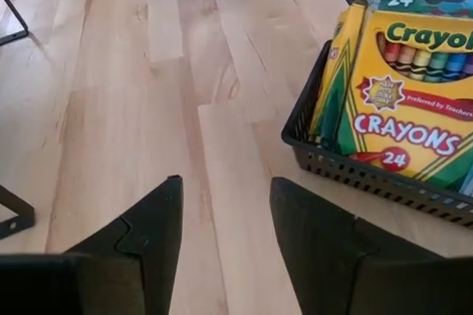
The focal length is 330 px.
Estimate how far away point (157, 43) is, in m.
0.395
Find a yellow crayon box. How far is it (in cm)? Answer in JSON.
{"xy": [436, 68], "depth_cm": 17.4}
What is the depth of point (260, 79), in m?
0.331
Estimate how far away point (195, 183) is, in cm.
27.3
